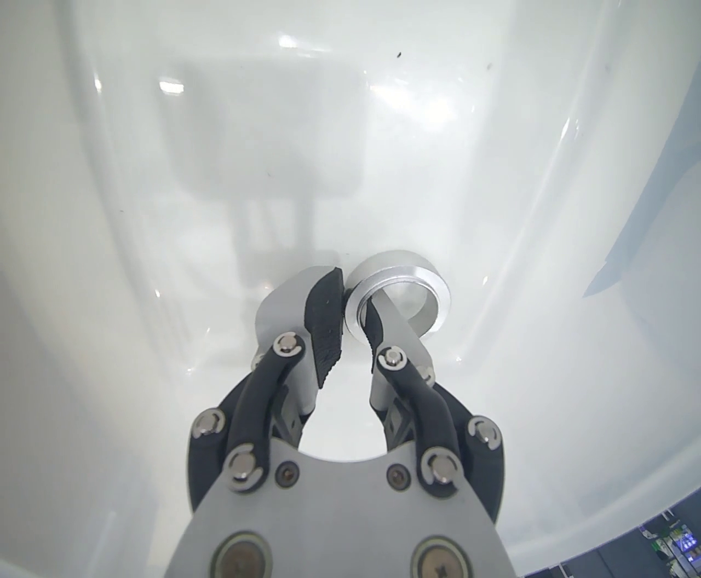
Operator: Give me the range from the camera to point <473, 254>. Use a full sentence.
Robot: Point <473, 254> sits 0.123 meters from the camera.
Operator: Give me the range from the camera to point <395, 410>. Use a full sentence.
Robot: Point <395, 410> sits 0.079 meters from the camera.
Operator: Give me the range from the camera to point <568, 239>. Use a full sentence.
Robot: Point <568, 239> sits 0.123 meters from the camera.
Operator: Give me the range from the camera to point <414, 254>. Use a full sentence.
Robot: Point <414, 254> sits 0.118 meters from the camera.
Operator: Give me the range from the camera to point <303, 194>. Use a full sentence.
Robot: Point <303, 194> sits 0.100 meters from the camera.
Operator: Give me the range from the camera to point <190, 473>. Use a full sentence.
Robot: Point <190, 473> sits 0.061 meters from the camera.
